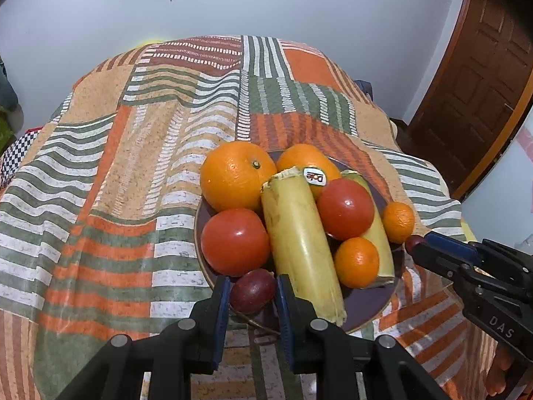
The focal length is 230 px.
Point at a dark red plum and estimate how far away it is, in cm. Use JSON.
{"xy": [253, 290], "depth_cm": 11.4}
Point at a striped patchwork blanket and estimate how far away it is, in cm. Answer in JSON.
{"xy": [107, 193], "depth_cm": 18.8}
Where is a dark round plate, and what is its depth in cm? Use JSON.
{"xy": [369, 303], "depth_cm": 15.7}
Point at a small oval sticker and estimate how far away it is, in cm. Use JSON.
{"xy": [314, 177], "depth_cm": 17.1}
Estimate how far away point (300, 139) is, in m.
0.284
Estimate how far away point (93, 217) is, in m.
0.171
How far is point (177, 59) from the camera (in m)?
0.309
